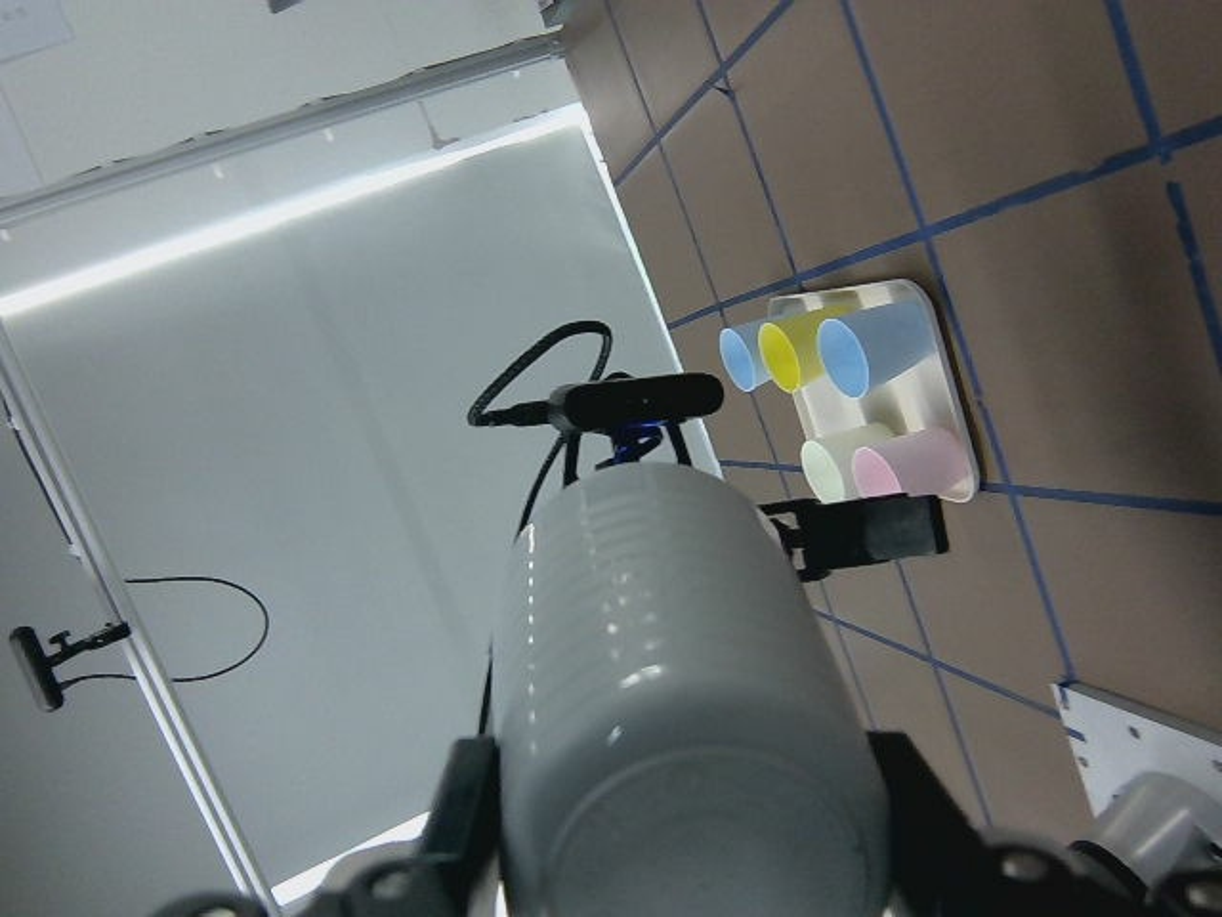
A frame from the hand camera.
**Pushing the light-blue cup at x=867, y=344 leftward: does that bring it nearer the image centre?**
yes

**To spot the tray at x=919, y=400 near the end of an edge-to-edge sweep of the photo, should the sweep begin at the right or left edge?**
left

